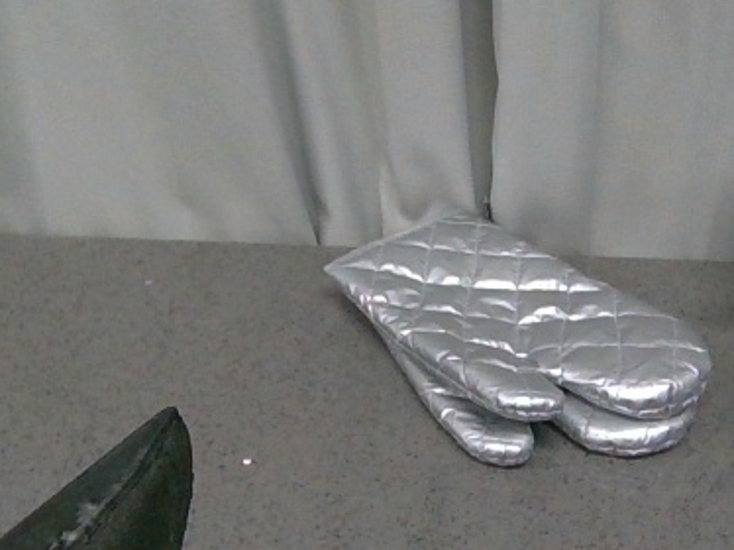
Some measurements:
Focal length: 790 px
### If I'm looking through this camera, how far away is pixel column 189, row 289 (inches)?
The depth is 25.5 inches.

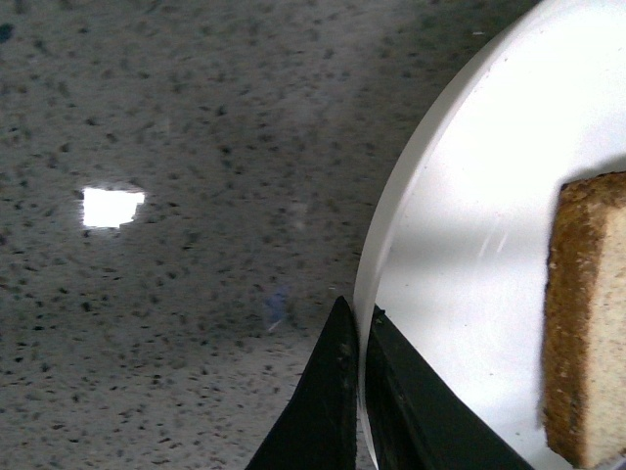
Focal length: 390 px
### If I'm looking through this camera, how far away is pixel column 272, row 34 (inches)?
The depth is 3.7 inches.

